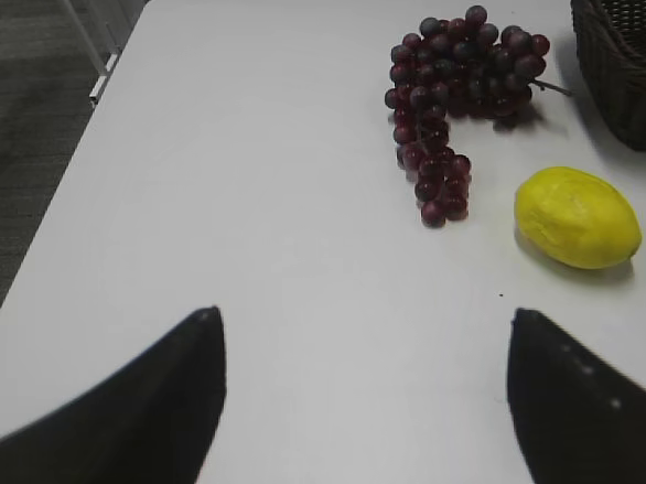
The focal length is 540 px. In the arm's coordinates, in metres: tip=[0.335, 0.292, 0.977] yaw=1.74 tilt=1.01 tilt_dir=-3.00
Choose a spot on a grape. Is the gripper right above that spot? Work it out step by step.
Grape: pixel (458, 92)
Where the gripper would land: below the picture
Gap right in the picture ~ 0.093 m
Gap up in the picture ~ 0.318 m
Picture right, in the arm's axes = (cos(yaw), sin(yaw)) = (cos(1.74), sin(1.74)) = (-0.168, 0.986)
Picture up, in the arm's axes = (-sin(yaw), cos(yaw)) = (-0.986, -0.168)
Move = gap right * picture right + gap up * picture up = 0.093 * (-0.168, 0.986) + 0.318 * (-0.986, -0.168) = (-0.329, 0.038) m
Target = tip + move = (0.335, 0.292) + (-0.329, 0.038) = (0.006, 0.330) m
Length of the move = sqrt((-0.329)**2 + 0.038**2) = 0.331 m
Lined up (within 0.02 m)? 0.331 >= 0.02, so no
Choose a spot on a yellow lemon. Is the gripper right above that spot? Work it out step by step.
Yellow lemon: pixel (575, 218)
Where the gripper would land: below the picture
Gap right in the picture ~ 0.146 m
Gap up in the picture ~ 0.161 m
Picture right, in the arm's axes = (cos(yaw), sin(yaw)) = (cos(1.74), sin(1.74)) = (-0.168, 0.986)
Picture up, in the arm's axes = (-sin(yaw), cos(yaw)) = (-0.986, -0.168)
Move = gap right * picture right + gap up * picture up = 0.146 * (-0.168, 0.986) + 0.161 * (-0.986, -0.168) = (-0.183, 0.117) m
Target = tip + move = (0.335, 0.292) + (-0.183, 0.117) = (0.152, 0.409) m
Length of the move = sqrt((-0.183)**2 + 0.117**2) = 0.217 m
Lined up (within 0.02 m)? 0.217 >= 0.02, so no
